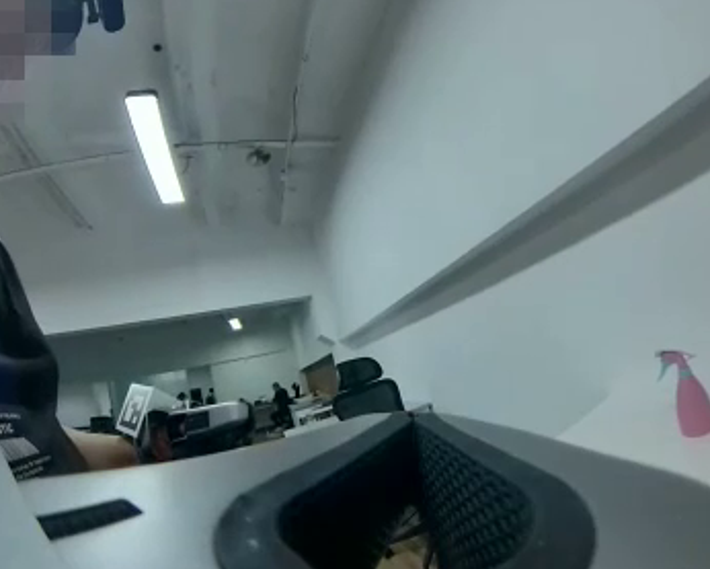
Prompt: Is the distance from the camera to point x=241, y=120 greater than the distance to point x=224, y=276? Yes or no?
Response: no

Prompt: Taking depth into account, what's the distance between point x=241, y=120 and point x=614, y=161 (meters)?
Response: 2.75

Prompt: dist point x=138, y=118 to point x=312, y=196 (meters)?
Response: 2.07

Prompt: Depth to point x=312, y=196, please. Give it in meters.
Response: 3.51

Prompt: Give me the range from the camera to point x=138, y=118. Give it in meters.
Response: 1.65

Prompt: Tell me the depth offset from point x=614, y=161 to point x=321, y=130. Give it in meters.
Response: 1.89

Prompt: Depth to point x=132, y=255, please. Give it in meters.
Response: 3.31

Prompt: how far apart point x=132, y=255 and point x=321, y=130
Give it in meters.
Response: 2.62

